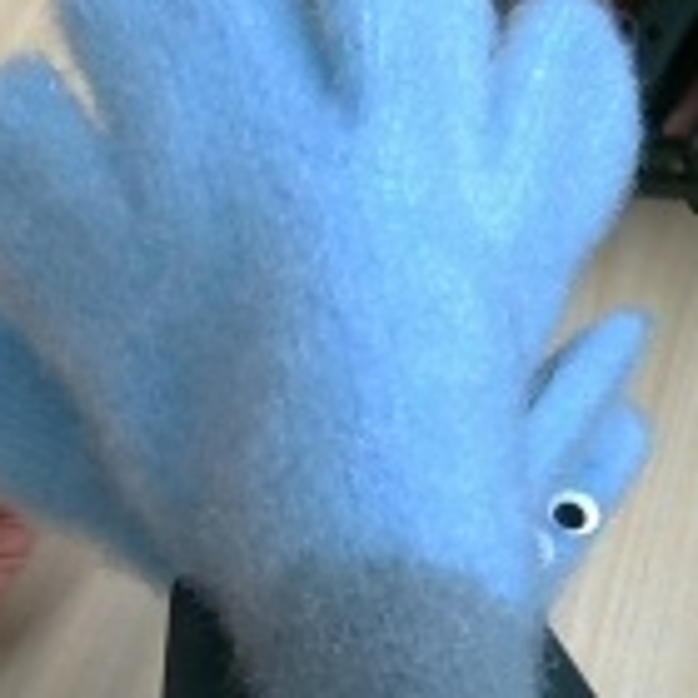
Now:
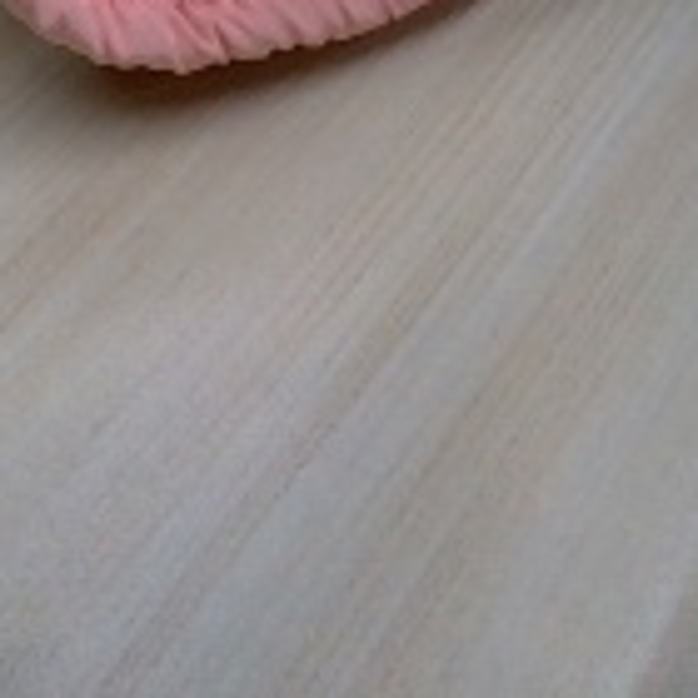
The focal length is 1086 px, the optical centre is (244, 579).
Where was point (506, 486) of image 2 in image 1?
out of view
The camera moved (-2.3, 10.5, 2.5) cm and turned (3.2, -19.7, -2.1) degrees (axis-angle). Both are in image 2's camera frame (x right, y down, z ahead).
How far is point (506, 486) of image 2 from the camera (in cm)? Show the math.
Match in image 1: out of view, so can't triangulate
Estimated depth: about 12.1 cm
